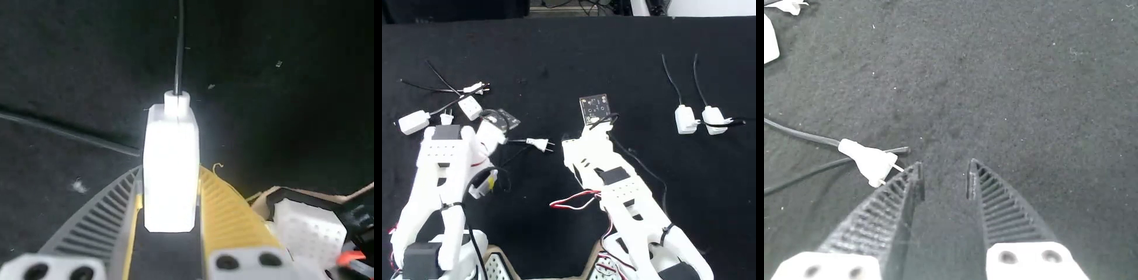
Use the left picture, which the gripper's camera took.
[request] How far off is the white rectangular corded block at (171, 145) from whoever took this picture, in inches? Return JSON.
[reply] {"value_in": 4.4}
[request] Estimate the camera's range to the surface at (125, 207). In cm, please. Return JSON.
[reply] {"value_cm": 9.8}
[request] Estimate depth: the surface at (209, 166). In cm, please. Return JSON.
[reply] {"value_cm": 18.1}
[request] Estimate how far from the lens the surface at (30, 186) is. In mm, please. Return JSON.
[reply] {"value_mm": 180}
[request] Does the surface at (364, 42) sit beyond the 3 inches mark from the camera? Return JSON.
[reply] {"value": true}
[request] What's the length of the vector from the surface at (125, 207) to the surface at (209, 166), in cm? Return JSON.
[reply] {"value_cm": 9.2}
